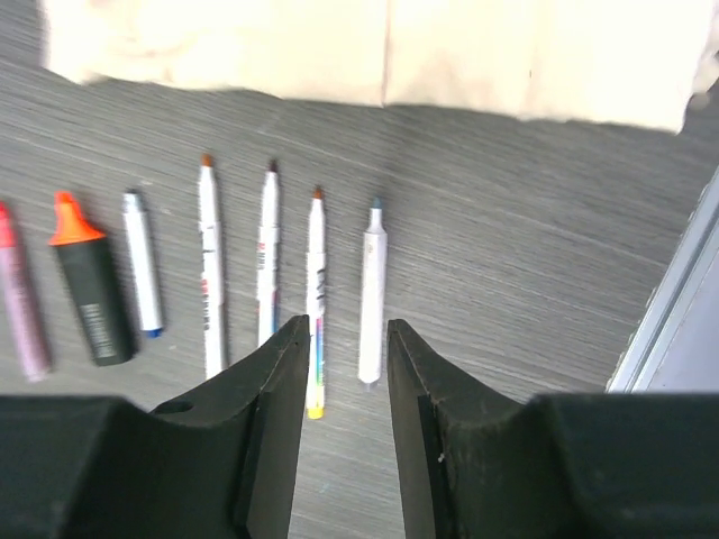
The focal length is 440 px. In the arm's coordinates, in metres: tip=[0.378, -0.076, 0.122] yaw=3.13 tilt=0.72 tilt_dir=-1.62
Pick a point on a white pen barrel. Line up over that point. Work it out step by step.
White pen barrel: pixel (375, 241)
Spot straight below the gripper: (344, 277)
Error right in the picture ≈ 0.018 m
Error up in the picture ≈ 0.021 m
Picture right, in the arm's axes = (cos(yaw), sin(yaw)) = (cos(3.13), sin(3.13)) = (-1.000, 0.012)
Picture up, in the arm's axes = (-sin(yaw), cos(yaw)) = (-0.012, -1.000)
Move = error right * picture right + error up * picture up = 0.018 * (-1.000, 0.012) + 0.021 * (-0.012, -1.000) = (-0.018, -0.021) m
Target = tip + move = (0.378, -0.076) + (-0.018, -0.021) = (0.360, -0.097) m
Length of the move = sqrt((-0.018)^2 + (-0.021)^2) = 0.028 m
Lined up before moving (within 0.02 m)? 0.028 >= 0.02, so no
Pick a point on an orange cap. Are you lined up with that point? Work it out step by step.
Orange cap: pixel (73, 229)
Spot straight below the gripper: (344, 277)
Error right in the picture ≈ -0.144 m
Error up in the picture ≈ 0.029 m
Picture right, in the arm's axes = (cos(yaw), sin(yaw)) = (cos(3.13), sin(3.13)) = (-1.000, 0.012)
Picture up, in the arm's axes = (-sin(yaw), cos(yaw)) = (-0.012, -1.000)
Move = error right * picture right + error up * picture up = -0.144 * (-1.000, 0.012) + 0.029 * (-0.012, -1.000) = (0.144, -0.031) m
Target = tip + move = (0.378, -0.076) + (0.144, -0.031) = (0.522, -0.107) m
Length of the move = sqrt(0.144^2 + (-0.031)^2) = 0.147 m
Lined up (within 0.02 m)? 0.147 >= 0.02, so no
